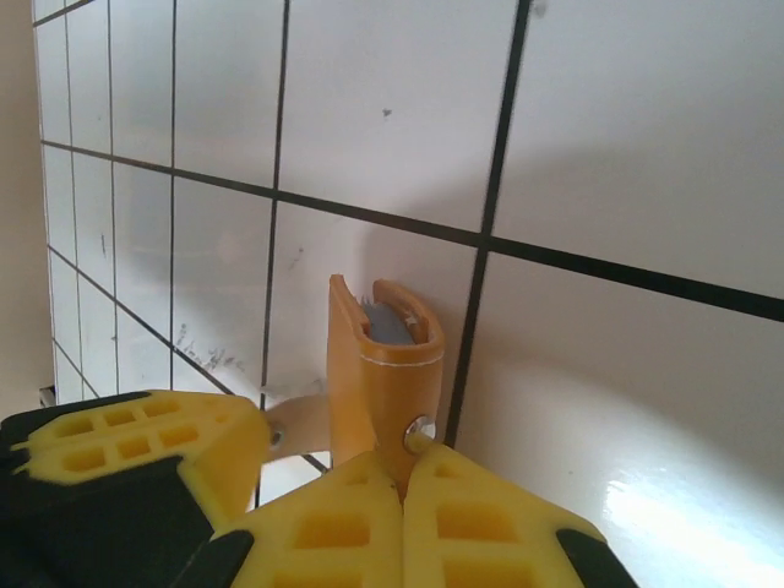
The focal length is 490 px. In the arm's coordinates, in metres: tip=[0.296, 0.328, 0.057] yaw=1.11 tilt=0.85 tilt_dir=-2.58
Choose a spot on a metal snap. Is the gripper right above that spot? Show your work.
Metal snap: pixel (419, 429)
Going straight down, the gripper lands at: (522, 422)
Gap right in the image ≈ 0.006 m (measured in the arm's xy plane; from this camera angle, the point appears left of the landing spot)
Gap up in the image ≈ 0.011 m
Image right, in the arm's axes = (cos(yaw), sin(yaw)) = (cos(1.11), sin(1.11)) = (0.445, 0.896)
Image up, in the arm's axes = (-sin(yaw), cos(yaw)) = (-0.896, 0.445)
Move = gap right * image right + gap up * image up = 0.006 * (0.445, 0.896) + 0.011 * (-0.896, 0.445) = (-0.007, 0.010) m
Target = tip + move = (0.296, 0.328) + (-0.007, 0.010) = (0.289, 0.338) m
Length of the move = sqrt((-0.007)^2 + 0.010^2) = 0.012 m
Lined up (within 0.02 m)? 0.012 < 0.02, so yes
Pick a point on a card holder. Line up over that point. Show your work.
Card holder: pixel (374, 369)
Going straight down, the gripper lands at: (522, 422)
Gap right in the image ≈ 0.000 m
Gap up in the image ≈ 0.022 m
Image right, in the arm's axes = (cos(yaw), sin(yaw)) = (cos(1.11), sin(1.11)) = (0.445, 0.896)
Image up, in the arm's axes = (-sin(yaw), cos(yaw)) = (-0.896, 0.445)
Move = gap right * image right + gap up * image up = 0.000 * (0.445, 0.896) + 0.022 * (-0.896, 0.445) = (-0.020, 0.010) m
Target = tip + move = (0.296, 0.328) + (-0.020, 0.010) = (0.276, 0.338) m
Length of the move = sqrt((-0.020)^2 + 0.010^2) = 0.022 m
Lined up to begin with (within 0.02 m)? 0.022 >= 0.02, so no
